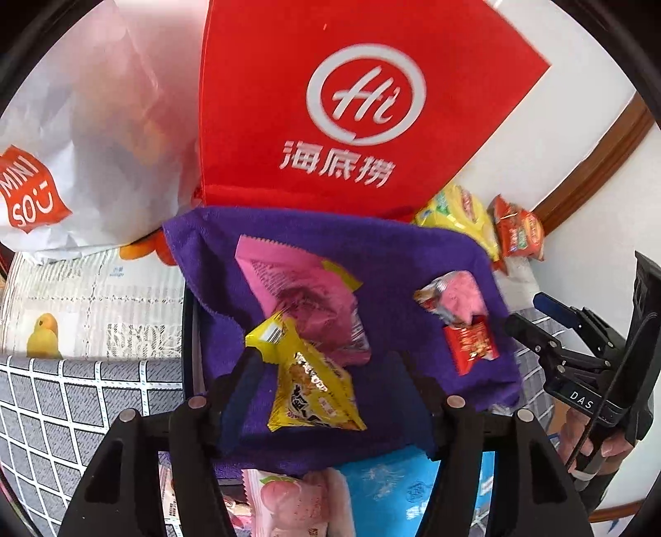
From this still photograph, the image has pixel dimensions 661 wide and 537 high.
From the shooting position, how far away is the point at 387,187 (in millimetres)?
218

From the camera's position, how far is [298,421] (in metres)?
0.125

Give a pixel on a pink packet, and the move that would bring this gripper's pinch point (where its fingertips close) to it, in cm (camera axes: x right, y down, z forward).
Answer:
[301,297], offset (-1.4, -2.8, 2.4)

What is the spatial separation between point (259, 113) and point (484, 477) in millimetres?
328

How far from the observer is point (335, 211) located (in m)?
0.241

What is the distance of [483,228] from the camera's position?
0.333m

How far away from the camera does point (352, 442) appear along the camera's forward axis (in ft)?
0.535

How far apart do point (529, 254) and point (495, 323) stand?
1.011ft

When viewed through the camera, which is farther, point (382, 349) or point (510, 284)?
point (510, 284)

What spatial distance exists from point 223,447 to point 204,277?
5.53 inches

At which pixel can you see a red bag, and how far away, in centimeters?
(355, 103), 14.1 centimeters

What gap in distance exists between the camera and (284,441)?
160 mm

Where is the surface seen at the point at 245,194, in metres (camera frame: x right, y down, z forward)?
(-0.071, -0.082, 0.207)

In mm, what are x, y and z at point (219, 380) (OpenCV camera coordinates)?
(-39, 35, 84)

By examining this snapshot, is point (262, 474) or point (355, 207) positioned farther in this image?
point (355, 207)

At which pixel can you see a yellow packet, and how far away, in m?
(314,384), 0.123 m

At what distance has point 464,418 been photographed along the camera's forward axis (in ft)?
0.206

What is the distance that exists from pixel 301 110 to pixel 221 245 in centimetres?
12.7

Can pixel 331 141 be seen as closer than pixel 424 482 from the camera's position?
No

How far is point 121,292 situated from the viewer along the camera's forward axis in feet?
0.564
